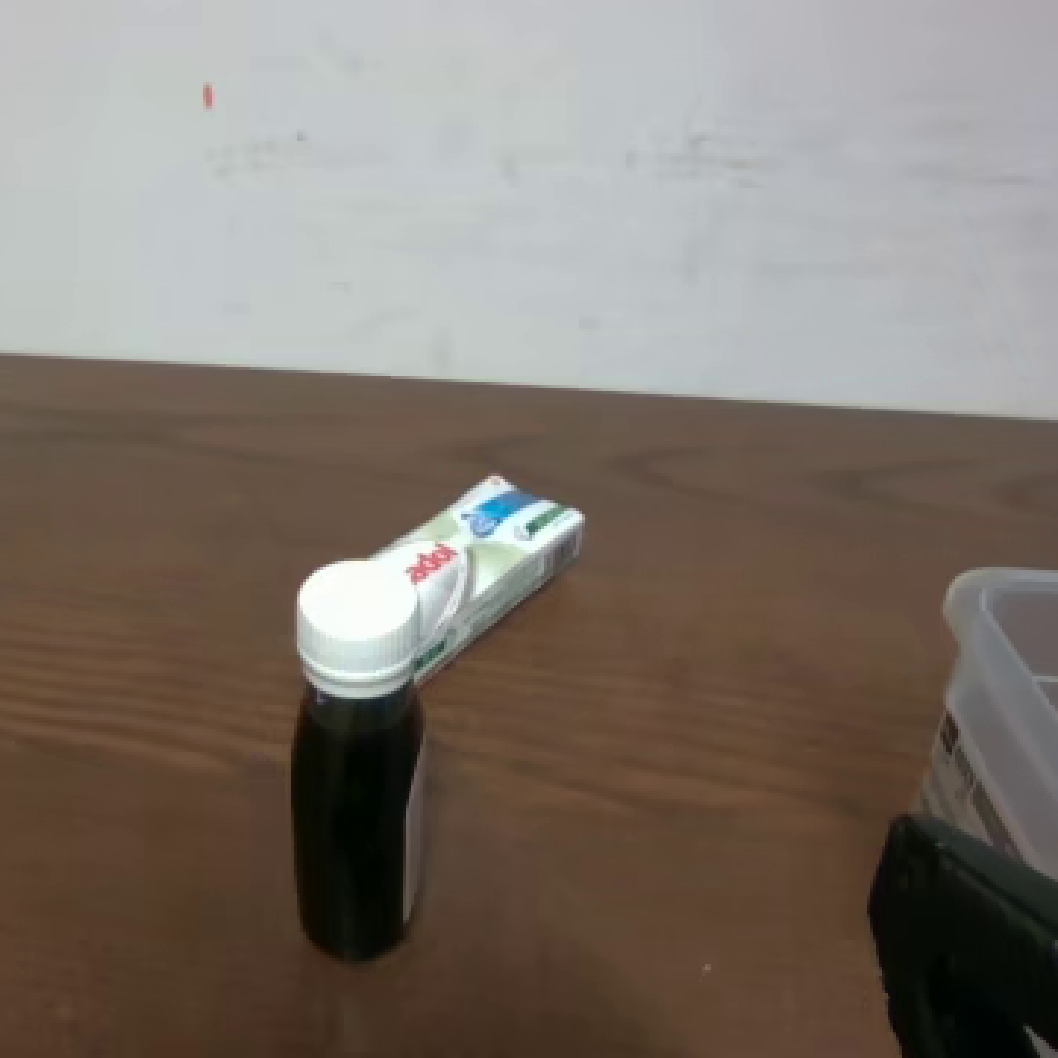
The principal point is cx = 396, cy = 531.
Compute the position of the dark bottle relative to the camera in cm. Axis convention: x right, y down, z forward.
(-0.8, 4.5, 23.4)
